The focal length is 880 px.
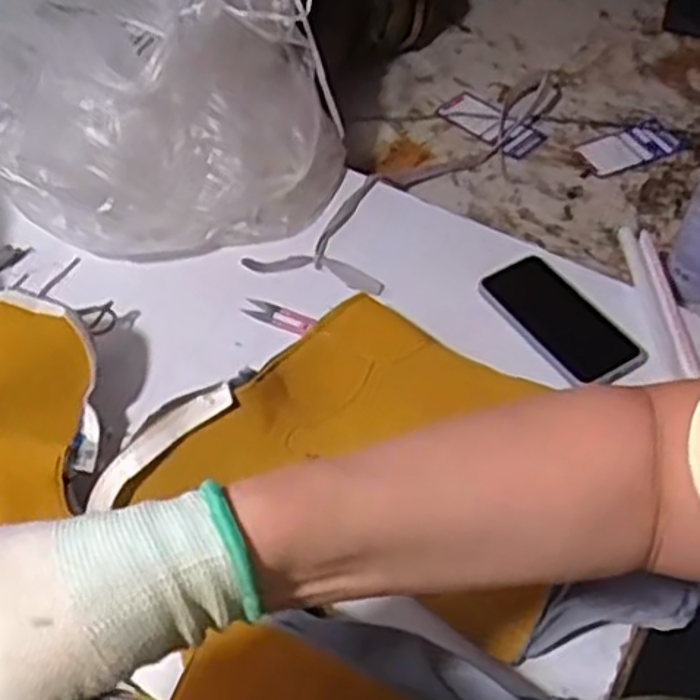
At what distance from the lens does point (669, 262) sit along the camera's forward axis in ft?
3.054

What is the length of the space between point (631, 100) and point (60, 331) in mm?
829

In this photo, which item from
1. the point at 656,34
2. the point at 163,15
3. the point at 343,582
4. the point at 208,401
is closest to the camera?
the point at 343,582

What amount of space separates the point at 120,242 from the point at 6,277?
0.120 meters

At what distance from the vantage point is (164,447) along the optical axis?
2.095 ft

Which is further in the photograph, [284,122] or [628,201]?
[628,201]

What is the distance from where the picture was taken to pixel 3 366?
679mm

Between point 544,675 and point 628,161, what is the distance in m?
0.685

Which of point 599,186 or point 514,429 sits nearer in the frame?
point 514,429

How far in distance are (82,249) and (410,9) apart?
1.788ft

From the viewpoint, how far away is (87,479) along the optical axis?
2.193 feet

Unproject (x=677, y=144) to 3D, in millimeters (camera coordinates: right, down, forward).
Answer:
(408, -257, 1104)

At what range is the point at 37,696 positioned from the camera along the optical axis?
10.18 inches

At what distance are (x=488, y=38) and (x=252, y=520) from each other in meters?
1.098

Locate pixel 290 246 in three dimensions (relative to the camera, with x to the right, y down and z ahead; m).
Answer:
(-0.060, -0.103, 0.883)

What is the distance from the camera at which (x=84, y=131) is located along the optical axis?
0.752 m

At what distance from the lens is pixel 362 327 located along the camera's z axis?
753 mm

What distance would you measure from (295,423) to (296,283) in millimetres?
216

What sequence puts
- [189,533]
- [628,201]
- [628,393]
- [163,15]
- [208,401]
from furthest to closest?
[628,201] → [163,15] → [208,401] → [628,393] → [189,533]

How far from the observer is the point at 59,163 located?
29.95 inches

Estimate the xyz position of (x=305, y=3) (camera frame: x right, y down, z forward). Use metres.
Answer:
(-0.042, -0.322, 0.821)

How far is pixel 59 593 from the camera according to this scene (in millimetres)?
265

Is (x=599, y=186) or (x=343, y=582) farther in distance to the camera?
(x=599, y=186)
